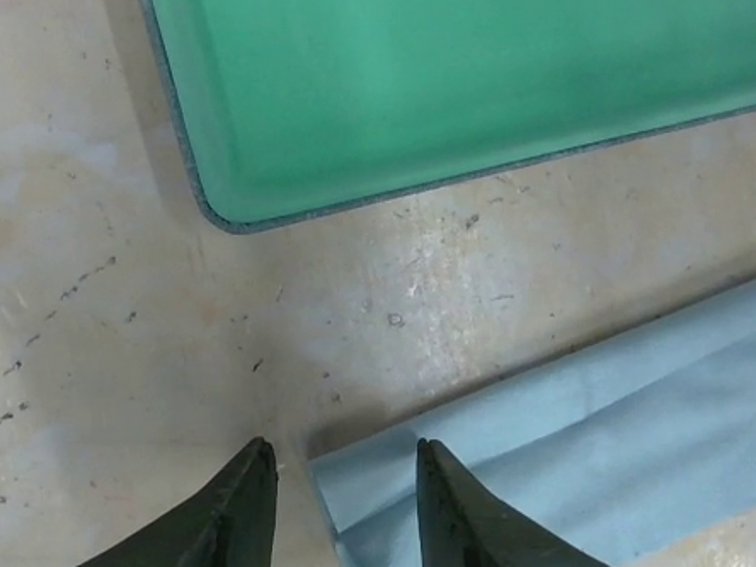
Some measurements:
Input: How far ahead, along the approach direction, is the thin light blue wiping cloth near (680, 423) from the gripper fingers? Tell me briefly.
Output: The thin light blue wiping cloth: 0.022 m.
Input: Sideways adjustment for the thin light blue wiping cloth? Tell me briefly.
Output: That's 0.088 m right.
